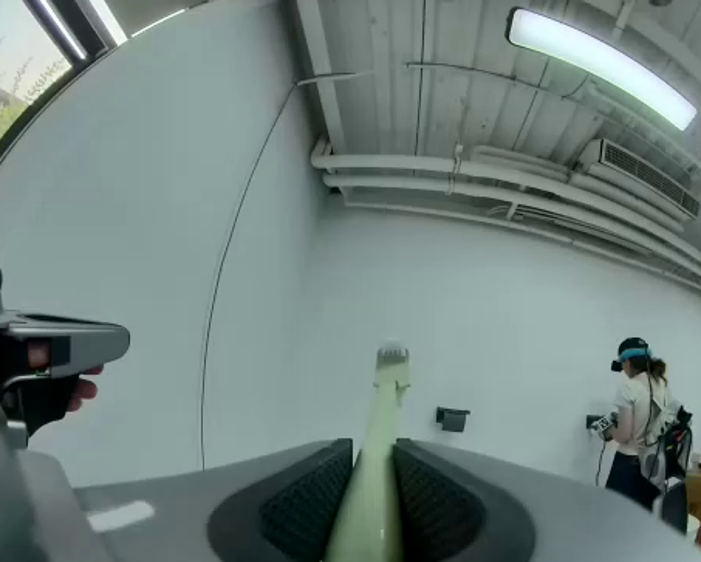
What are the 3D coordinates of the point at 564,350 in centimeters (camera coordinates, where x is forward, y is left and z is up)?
(116.8, -145.4, -41.7)

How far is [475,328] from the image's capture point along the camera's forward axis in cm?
134.3

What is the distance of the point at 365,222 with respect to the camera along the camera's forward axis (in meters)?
1.83

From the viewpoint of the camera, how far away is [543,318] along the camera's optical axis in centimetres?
129.4

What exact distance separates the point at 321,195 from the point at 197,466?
187.9 centimetres

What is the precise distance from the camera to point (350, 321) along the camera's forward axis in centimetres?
149.5

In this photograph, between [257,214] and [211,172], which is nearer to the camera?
[211,172]

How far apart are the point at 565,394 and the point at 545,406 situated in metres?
0.19

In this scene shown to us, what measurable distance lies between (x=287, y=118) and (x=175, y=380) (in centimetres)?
135.7

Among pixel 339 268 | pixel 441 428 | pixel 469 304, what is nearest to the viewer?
pixel 441 428

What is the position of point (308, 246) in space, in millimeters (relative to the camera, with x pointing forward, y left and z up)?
(1753, 309, 255)

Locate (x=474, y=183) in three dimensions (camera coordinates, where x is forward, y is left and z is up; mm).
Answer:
(1443, -816, 690)

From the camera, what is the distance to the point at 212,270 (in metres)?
0.86

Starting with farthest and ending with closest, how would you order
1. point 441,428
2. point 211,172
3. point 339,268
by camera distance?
1. point 339,268
2. point 441,428
3. point 211,172

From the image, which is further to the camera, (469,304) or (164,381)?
(469,304)

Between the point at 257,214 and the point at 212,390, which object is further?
the point at 257,214

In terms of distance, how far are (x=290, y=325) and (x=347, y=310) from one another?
39.7 cm

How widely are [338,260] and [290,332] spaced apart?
606mm

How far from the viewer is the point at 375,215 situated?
1.85 m

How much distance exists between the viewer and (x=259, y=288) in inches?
46.26

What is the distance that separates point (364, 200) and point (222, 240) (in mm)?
1232

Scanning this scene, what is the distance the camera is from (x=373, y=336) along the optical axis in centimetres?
142.6

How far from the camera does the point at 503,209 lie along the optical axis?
1.60 metres
